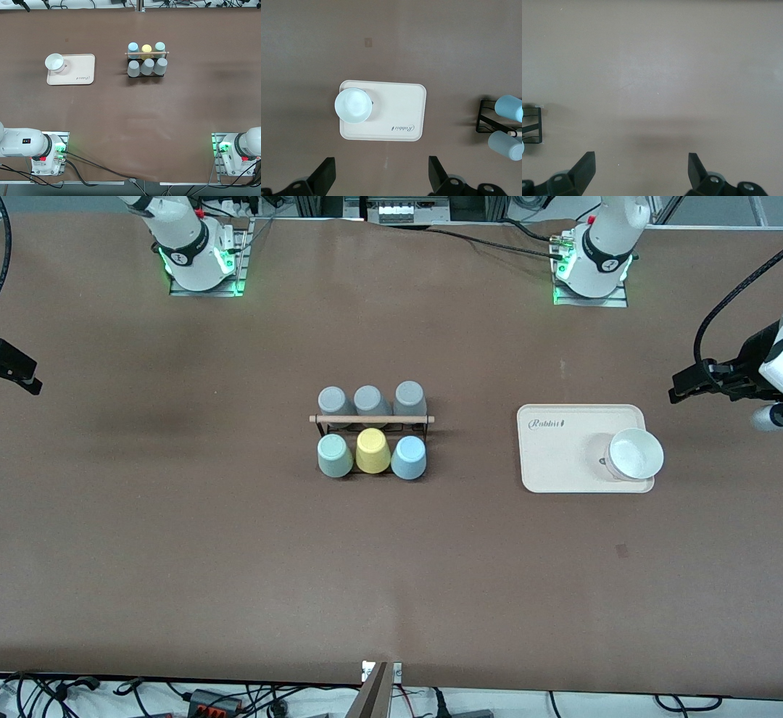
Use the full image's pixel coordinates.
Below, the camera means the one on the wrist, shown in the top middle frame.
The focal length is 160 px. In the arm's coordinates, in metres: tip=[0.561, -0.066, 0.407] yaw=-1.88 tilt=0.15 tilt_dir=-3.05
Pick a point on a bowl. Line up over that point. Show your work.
Bowl: pixel (353, 105)
Spot straight below the gripper: (383, 91)
Error right in the image ≈ -0.105 m
Error up in the image ≈ -0.044 m
Image right, in the arm's axes = (cos(yaw), sin(yaw)) = (cos(-1.88), sin(-1.88)) = (-0.304, -0.953)
Image up, in the arm's axes = (-sin(yaw), cos(yaw)) = (0.953, -0.304)
Move = error right · image right + error up · image up = -0.105 · (-0.304, -0.953) + (-0.044) · (0.953, -0.304) = (-0.010, 0.113) m
Target = tip + move = (0.561, -0.066) + (-0.010, 0.113) = (0.551, 0.047) m
Distance to move = √((-0.010)² + 0.113²) = 0.113 m
Lined up before moving (within 0.02 m)? 0.113 ≥ 0.02, so no
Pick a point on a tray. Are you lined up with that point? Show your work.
Tray: pixel (399, 105)
Spot straight below the gripper: (383, 91)
Error right in the image ≈ 0.060 m
Error up in the image ≈ -0.056 m
Image right, in the arm's axes = (cos(yaw), sin(yaw)) = (cos(-1.88), sin(-1.88)) = (-0.304, -0.953)
Image up, in the arm's axes = (-sin(yaw), cos(yaw)) = (0.953, -0.304)
Move = error right · image right + error up · image up = 0.060 · (-0.304, -0.953) + (-0.056) · (0.953, -0.304) = (-0.072, -0.040) m
Target = tip + move = (0.561, -0.066) + (-0.072, -0.040) = (0.489, -0.106) m
Distance to move = √((-0.072)² + (-0.040)²) = 0.082 m
Lined up (within 0.02 m)? 0.082 ≥ 0.02, so no
